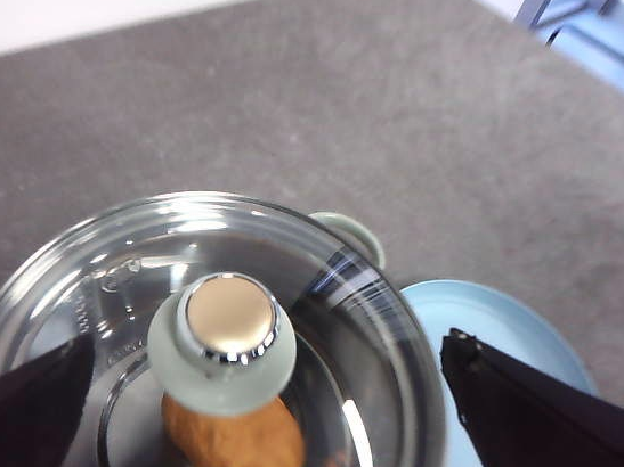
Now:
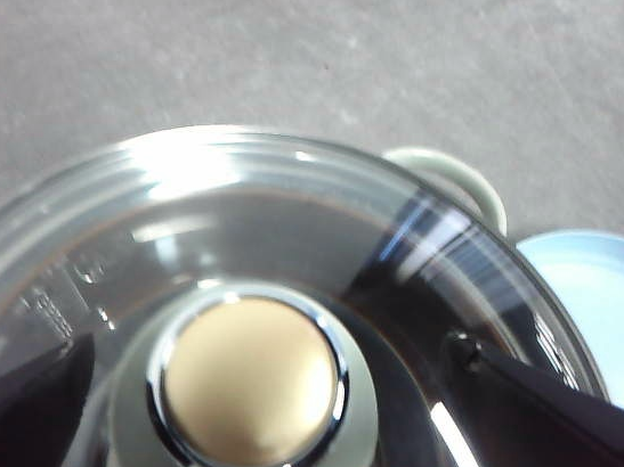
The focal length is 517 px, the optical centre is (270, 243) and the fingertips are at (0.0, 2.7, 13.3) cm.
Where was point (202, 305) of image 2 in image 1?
[208, 278]
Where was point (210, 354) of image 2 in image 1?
[212, 300]
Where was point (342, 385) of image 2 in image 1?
[276, 328]
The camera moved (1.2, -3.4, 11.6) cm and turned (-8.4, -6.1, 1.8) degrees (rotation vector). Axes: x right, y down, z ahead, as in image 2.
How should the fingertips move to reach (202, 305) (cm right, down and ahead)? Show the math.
In image 1: (208, 278)
Lens distortion: small
Corrected for the turn = (208, 278) rotated by (8.4, 6.1, -1.8) degrees = (263, 203)
Shift in y = 203 - 305 = -102 px
Pixels from centre = 203 - 243 = -40 px
Depth = (focal length * move down - pixels from centre * move ahead) / shift = (517 * (-3.4) - (-40) * 11.6) / (-102) = (-1757.8 - (-464)) / (-102) = -1293.8 / (-102) = 12.7 cm
Right of the camera = (x - centre x) * depth / focal length = (202 - 270) * 12.7 / 517 = -1.7 cm
Down from the camera = (y - centre y) * depth / focal length = (305 - 243) * 12.7 / 517 = 1.5 cm
From the fingertips = (right, down, depth) - fingertips = (-1.7, 1.5, 12.7) - (0.0, 2.7, 13.3) = (-1.7, -1.2, -0.6) cm
Between the fingers? maybe
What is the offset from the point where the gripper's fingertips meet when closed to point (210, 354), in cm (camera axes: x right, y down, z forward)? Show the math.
In image 1: (212, 300)
Lens distortion: small
Corrected for the turn = (212, 300) rotated by (8.4, 6.1, -1.8) degrees = (268, 225)
Shift in y = 225 - 354 = -129 px
Pixels from centre = 225 - 243 = -18 px
Depth = (focal length * move down - pixels from centre * move ahead) / shift = (517 * (-3.4) - (-18) * 11.6) / (-129) = (-1757.8 - (-208.8)) / (-129) = -1549 / (-129) = 12.0 cm
Right of the camera = (x - centre x) * depth / focal length = (210 - 270) * 12.0 / 517 = -1.4 cm
Down from the camera = (y - centre y) * depth / focal length = (354 - 243) * 12.0 / 517 = 2.6 cm
From the fingertips = (right, down, depth) - fingertips = (-1.4, 2.6, 12.0) - (0.0, 2.7, 13.3) = (-1.4, -0.1, -1.3) cm
Between the fingers? yes
